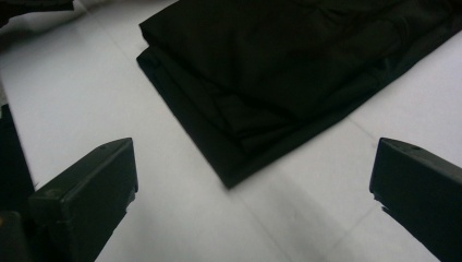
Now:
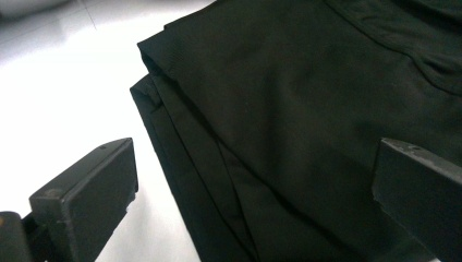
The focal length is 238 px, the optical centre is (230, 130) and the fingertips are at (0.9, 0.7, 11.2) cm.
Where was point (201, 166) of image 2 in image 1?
[192, 96]
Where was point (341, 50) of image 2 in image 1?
[275, 12]
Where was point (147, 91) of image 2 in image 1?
[148, 58]
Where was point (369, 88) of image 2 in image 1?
[295, 31]
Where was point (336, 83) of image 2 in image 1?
[273, 32]
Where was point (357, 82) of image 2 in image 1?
[287, 29]
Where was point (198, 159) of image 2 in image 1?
[190, 92]
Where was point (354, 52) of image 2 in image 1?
[283, 12]
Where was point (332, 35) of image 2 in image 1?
[269, 5]
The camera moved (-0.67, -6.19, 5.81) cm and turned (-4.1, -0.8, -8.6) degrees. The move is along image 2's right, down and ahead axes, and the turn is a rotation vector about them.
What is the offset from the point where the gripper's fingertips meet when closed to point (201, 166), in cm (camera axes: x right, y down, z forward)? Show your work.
Match in image 1: (192, 96)
Lens distortion: small
Without the rotation = (192, 96) rotated by (4.1, 0.8, 8.6) degrees = (202, 73)
Shift in y = 73 − 166 = -93 px
Pixels from centre = 73 − 130 = -57 px
Depth = (focal length × move down − pixels from centre × move ahead) ÷ shift = (238 × (-6.19) − (-57) × 5.81) ÷ (-93) = (-1473.22 − (-331.17)) ÷ (-93) = -1142.05 ÷ (-93) = 12.3 cm
Right of the camera = (x − centre x) × depth ÷ focal length = (201 − 230) × 12.3 ÷ 238 = -1.5 cm
Down from the camera = (y − centre y) × depth ÷ focal length = (166 − 130) × 12.3 ÷ 238 = 1.9 cm
From the fingertips = (right, down, depth) − fingertips = (-1.5, 1.9, 12.3) − (0.9, 0.7, 11.2) = (-2.4, 1.2, 1.1) cm
Between the fingers? maybe
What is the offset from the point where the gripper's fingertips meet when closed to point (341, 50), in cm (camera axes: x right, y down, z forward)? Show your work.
Match in image 1: (275, 12)
Lens distortion: small
Without the rotation = (275, 12) rotated by (4.1, 0.8, 8.6) degrees = (299, -2)
Shift in y = -2 − 50 = -52 px
Pixels from centre = -2 − 130 = -132 px
Depth = (focal length × move down − pixels from centre × move ahead) ÷ shift = (238 × (-6.19) − (-132) × 5.81) ÷ (-52) = (-1473.22 − (-766.92)) ÷ (-52) = -706.3 ÷ (-52) = 13.6 cm
Right of the camera = (x − centre x) × depth ÷ focal length = (341 − 230) × 13.6 ÷ 238 = 6.3 cm
Down from the camera = (y − centre y) × depth ÷ focal length = (50 − 130) × 13.6 ÷ 238 = -4.6 cm
From the fingertips = (right, down, depth) − fingertips = (6.3, -4.6, 13.6) − (0.9, 0.7, 11.2) = (5.4, -5.3, 2.4) cm
Between the fingers? no
